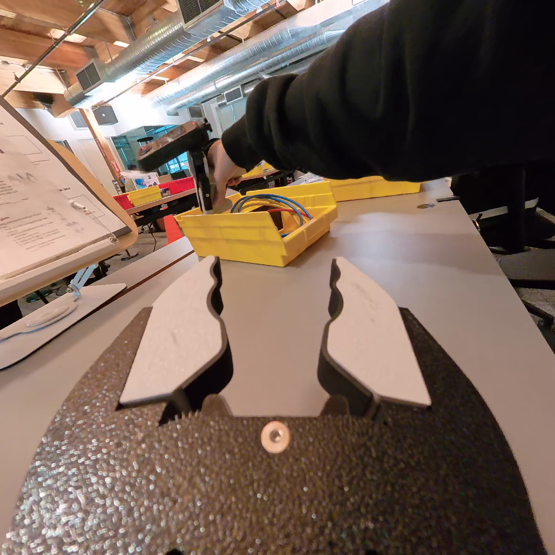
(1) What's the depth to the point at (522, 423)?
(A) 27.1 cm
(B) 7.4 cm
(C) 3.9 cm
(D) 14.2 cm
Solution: D
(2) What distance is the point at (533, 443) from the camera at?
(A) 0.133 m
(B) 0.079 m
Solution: A
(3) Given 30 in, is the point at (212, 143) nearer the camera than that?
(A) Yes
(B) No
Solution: A
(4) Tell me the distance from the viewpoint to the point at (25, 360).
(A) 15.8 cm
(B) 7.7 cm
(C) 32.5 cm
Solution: C
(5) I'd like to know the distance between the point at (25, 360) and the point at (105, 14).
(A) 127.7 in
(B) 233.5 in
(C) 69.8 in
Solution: B
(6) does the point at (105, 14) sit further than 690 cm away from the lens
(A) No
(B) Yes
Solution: A
